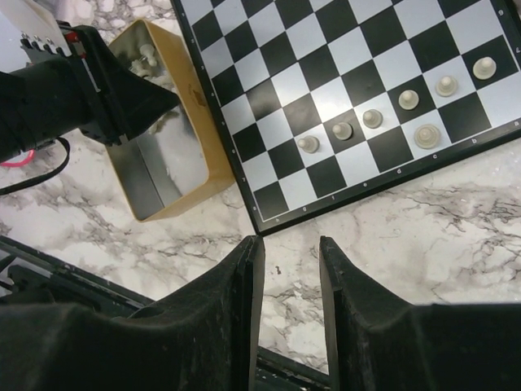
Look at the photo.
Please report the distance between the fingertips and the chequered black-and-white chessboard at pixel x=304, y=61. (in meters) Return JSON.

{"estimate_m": 0.231}

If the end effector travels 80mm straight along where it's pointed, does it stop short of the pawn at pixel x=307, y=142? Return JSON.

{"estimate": true}

